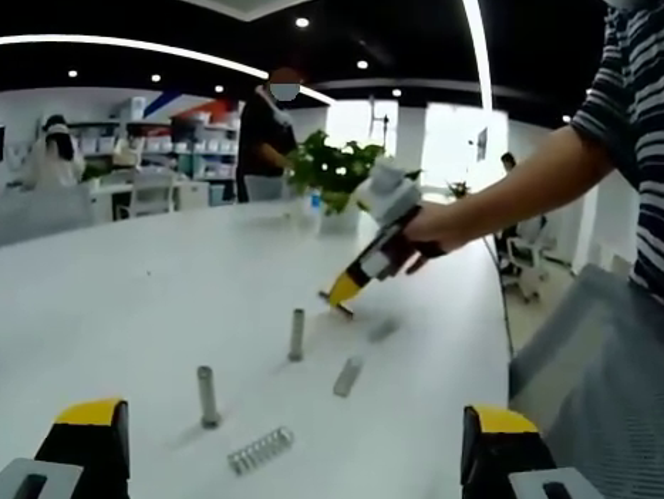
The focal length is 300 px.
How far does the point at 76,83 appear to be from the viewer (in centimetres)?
293.9

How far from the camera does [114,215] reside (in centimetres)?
242.1

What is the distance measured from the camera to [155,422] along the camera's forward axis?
0.185m

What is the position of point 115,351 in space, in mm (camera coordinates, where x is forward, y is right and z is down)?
(259, -239, 112)

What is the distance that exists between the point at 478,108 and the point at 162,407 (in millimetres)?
5529

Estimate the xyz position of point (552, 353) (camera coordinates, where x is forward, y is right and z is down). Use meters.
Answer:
(0.278, 0.272, 0.118)

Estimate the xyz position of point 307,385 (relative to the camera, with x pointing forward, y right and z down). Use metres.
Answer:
(0.270, -0.021, 0.132)

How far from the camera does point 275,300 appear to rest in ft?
1.469

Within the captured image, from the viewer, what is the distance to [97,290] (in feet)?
1.279

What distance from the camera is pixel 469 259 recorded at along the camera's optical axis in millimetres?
832

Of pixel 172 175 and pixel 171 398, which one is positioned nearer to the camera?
pixel 171 398

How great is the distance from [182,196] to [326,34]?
112.82 inches

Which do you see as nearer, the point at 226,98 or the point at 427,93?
the point at 427,93

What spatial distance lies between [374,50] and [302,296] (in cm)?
447.5

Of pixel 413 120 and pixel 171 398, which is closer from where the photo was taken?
pixel 171 398

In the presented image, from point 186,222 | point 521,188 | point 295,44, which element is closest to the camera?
point 521,188

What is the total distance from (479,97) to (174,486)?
5.614 meters

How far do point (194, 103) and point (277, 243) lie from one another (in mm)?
5294

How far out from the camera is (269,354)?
312 mm

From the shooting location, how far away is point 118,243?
65.3 centimetres

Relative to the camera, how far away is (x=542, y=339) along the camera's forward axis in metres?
0.299

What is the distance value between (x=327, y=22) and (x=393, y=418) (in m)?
4.087

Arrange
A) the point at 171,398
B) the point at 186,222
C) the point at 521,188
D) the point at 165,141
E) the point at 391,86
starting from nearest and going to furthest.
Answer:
1. the point at 171,398
2. the point at 521,188
3. the point at 186,222
4. the point at 165,141
5. the point at 391,86
